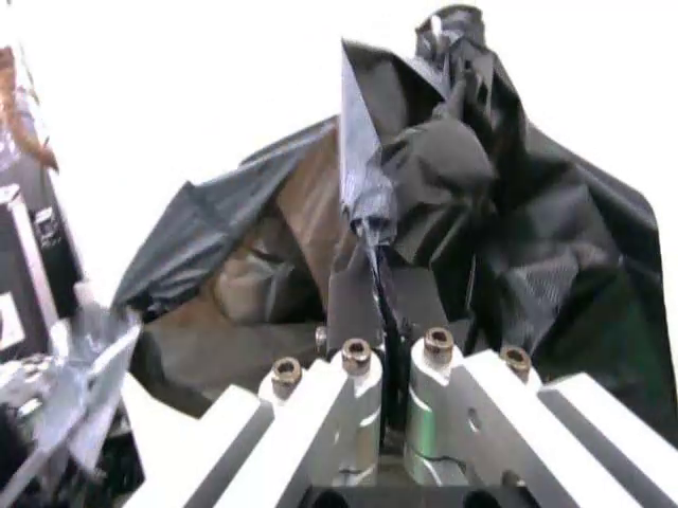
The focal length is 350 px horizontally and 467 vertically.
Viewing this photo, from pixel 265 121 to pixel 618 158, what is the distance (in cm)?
38.4

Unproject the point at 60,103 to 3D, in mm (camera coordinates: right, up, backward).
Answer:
(-521, 219, -651)

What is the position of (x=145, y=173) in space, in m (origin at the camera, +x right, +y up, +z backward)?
(-0.322, 0.107, -0.584)

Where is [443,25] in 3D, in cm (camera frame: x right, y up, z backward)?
(9.9, 15.9, -31.4)

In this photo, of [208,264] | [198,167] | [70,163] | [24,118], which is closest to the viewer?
[208,264]

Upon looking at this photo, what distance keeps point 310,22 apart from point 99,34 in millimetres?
409

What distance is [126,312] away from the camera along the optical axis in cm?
22.1

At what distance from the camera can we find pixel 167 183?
1.846ft

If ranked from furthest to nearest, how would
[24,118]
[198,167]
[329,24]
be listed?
[24,118] > [198,167] > [329,24]

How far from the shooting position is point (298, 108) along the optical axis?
43.5cm

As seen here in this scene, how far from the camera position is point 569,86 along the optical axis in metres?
0.306

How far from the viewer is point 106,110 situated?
1.963ft

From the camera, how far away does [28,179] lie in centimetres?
127.2

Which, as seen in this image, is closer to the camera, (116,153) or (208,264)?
(208,264)

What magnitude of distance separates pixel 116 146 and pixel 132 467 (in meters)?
0.772

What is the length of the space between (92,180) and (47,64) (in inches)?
7.21

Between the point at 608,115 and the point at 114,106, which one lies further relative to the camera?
the point at 114,106

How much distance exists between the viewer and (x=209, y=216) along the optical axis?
214 millimetres

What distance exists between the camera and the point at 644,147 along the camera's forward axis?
0.953 ft

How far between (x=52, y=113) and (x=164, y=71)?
0.317 meters

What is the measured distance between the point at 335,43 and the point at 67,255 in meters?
1.377

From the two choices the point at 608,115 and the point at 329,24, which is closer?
the point at 608,115

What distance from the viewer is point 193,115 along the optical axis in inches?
20.28
